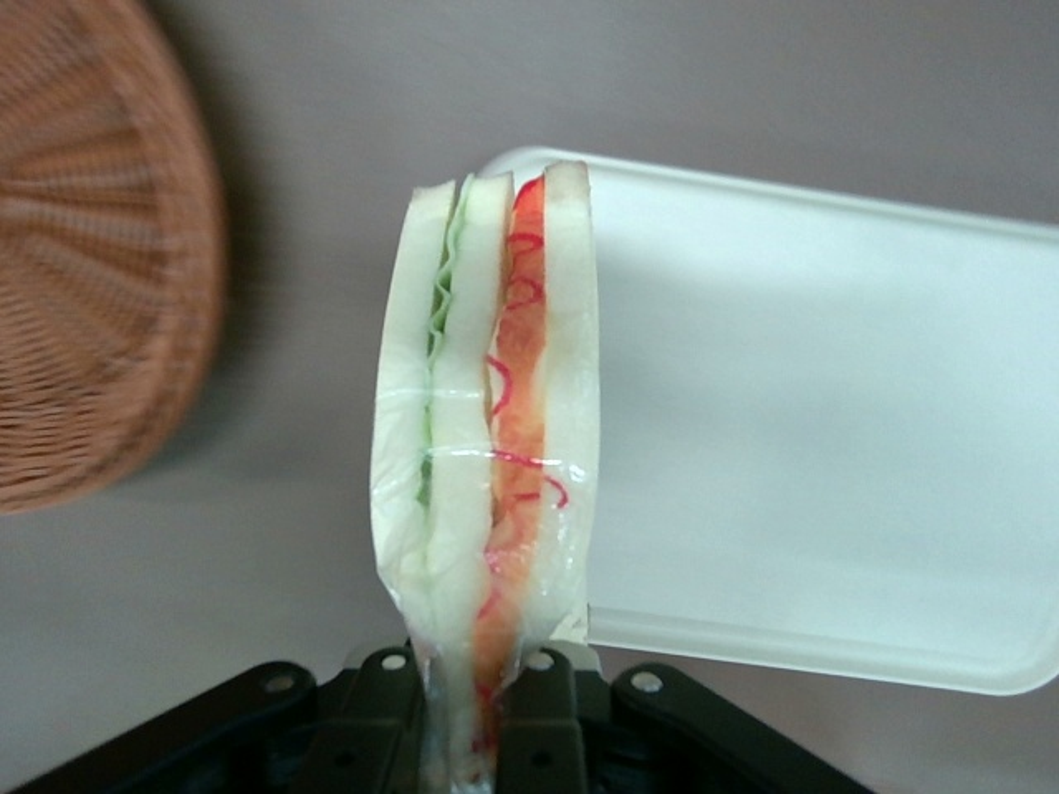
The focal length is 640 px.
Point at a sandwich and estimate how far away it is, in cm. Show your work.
Position in the image: (488, 447)
Edges: (371, 478), (596, 478)
Size in the image = 596 - 371 = 225 px
Real size: about 4.7 cm
Depth = focal length * real size / size in the image = 640 * 4.7 / 225 = 13.4 cm
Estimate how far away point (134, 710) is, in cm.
42.6
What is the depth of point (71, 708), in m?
0.427
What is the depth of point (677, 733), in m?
0.096
